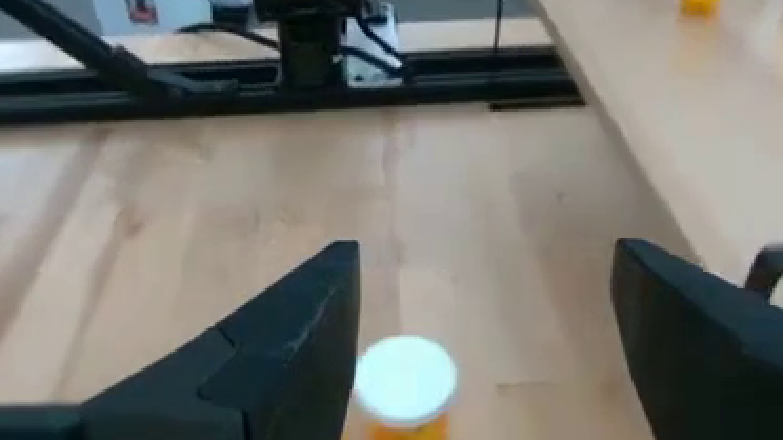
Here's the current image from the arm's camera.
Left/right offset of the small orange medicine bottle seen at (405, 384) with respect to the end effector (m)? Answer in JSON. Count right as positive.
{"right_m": -0.017}

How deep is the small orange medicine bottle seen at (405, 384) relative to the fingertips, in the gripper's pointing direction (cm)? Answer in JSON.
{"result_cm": 14.3}

